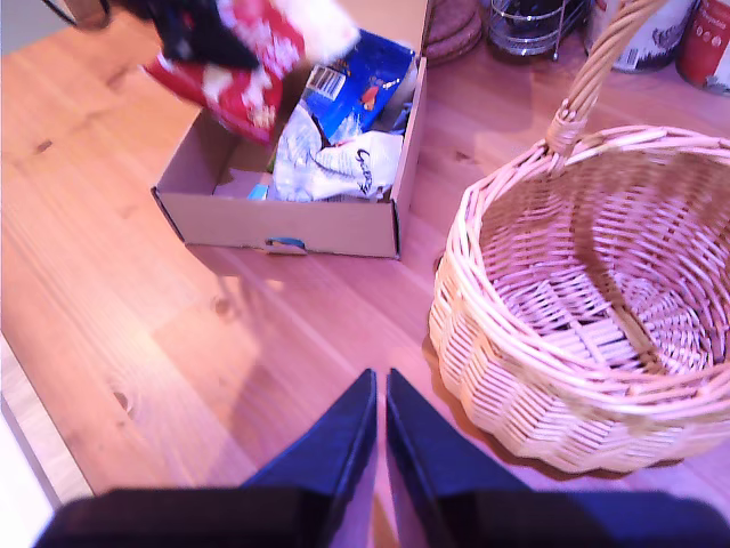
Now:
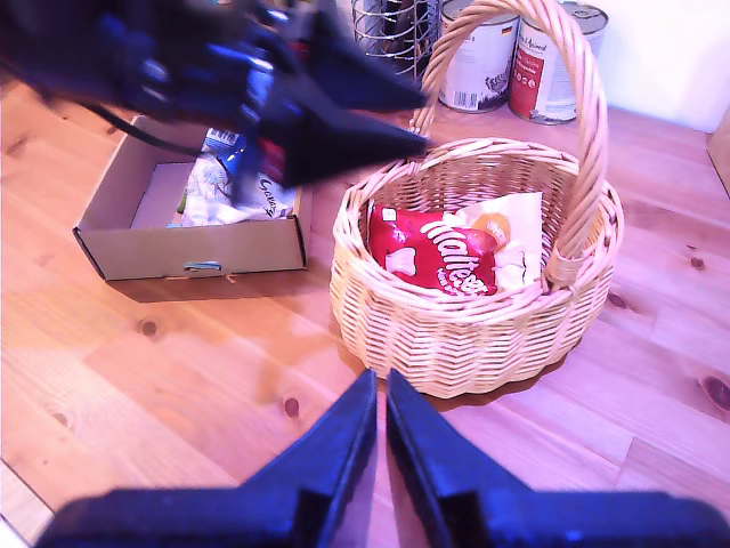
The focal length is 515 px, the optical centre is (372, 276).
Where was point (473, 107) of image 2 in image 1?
[630, 66]
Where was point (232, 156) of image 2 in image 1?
[330, 115]
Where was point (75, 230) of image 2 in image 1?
[154, 189]
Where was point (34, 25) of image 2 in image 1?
out of view
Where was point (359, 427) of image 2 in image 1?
on the gripper
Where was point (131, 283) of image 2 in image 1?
[210, 250]
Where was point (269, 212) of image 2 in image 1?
[364, 189]
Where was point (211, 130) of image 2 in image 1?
[311, 79]
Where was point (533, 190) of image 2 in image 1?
[709, 199]
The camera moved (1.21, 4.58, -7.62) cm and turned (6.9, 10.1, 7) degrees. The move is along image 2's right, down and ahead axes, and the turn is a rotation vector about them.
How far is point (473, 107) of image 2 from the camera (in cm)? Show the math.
Match in image 1: (630, 66)
Lens distortion: small
With the camera's turn undone = (630, 66) rotated by (-6.9, -10.1, -7) degrees = (496, 125)
Parallax in x = 496 - 473 = 23 px
Pixels from centre = 496 - 372 = 124 px
Depth = (focal length · move right - pixels from centre · move ahead) / parallax = (515 · 1.21 - 124 · (-7.62)) / 23 = (623.15 - (-944.88)) / 23 = 1568.03 / 23 = 68.2 cm
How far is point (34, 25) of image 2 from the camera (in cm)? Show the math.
Match in image 1: out of view, so can't triangulate
Depth by eye ≈ 22.1 cm
